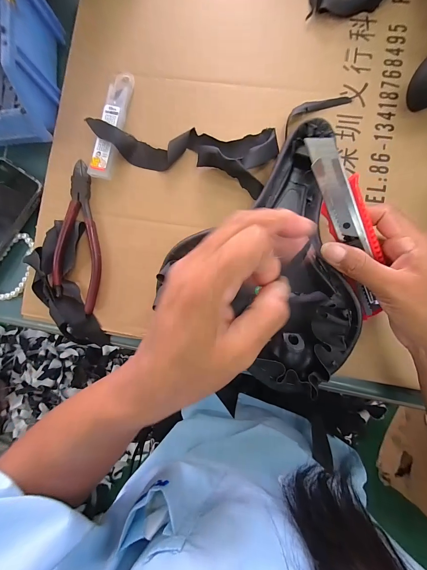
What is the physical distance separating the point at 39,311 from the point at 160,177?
215 mm

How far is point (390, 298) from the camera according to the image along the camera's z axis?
0.584ft

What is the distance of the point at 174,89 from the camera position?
294mm

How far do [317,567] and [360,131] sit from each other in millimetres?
365

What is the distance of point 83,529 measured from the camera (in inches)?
6.59

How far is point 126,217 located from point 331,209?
211 millimetres

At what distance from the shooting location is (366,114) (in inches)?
10.47

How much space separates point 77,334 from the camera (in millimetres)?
285

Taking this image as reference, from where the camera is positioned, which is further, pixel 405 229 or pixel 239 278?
pixel 405 229

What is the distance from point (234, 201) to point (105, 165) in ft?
0.491

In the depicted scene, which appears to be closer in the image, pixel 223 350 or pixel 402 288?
pixel 223 350

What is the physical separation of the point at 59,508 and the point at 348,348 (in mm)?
239

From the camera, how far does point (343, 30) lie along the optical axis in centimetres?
27.3

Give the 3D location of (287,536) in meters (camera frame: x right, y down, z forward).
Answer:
(0.050, 0.168, 0.165)

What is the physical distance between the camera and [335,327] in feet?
0.665

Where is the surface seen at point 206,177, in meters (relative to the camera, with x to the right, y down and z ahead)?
(-0.007, -0.120, 0.276)

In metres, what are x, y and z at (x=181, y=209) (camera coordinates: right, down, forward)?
(-0.036, -0.086, 0.283)

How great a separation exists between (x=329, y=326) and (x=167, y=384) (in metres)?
0.144

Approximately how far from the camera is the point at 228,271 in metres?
0.117

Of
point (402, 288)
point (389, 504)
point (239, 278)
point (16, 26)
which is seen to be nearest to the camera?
point (239, 278)

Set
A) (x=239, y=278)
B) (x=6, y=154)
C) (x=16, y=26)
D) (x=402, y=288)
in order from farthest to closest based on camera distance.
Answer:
(x=6, y=154) → (x=16, y=26) → (x=402, y=288) → (x=239, y=278)

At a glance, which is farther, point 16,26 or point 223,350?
point 16,26

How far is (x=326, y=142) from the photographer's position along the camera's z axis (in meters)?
0.176
